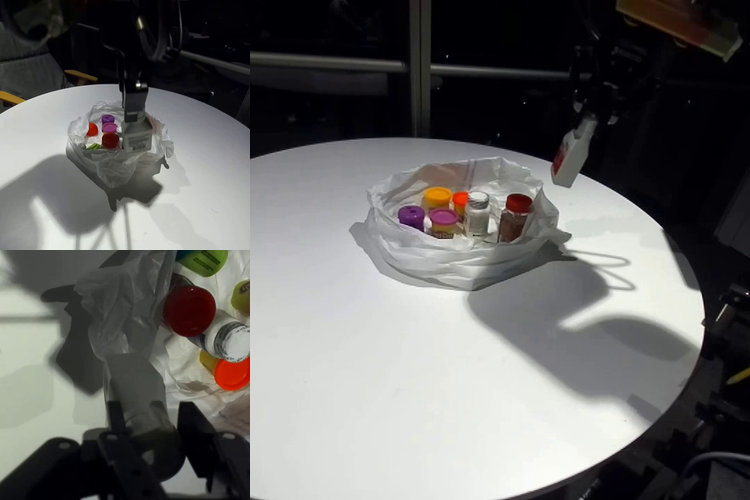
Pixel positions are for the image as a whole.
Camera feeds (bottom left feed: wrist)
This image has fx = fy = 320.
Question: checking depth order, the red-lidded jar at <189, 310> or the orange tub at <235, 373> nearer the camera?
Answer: red-lidded jar

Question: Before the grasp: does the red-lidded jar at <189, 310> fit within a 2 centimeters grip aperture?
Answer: No.

